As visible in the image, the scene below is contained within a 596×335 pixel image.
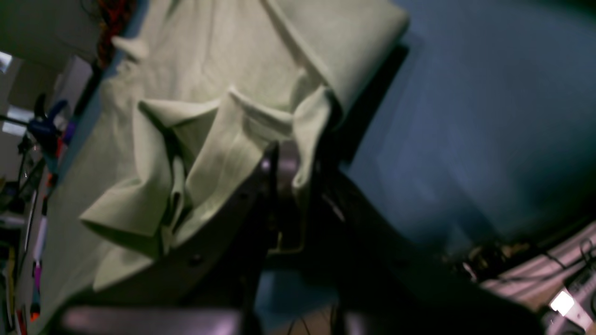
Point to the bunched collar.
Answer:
(210, 92)

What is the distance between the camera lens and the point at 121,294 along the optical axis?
0.158ft

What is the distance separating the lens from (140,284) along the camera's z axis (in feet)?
0.17

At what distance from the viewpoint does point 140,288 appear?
0.05 meters
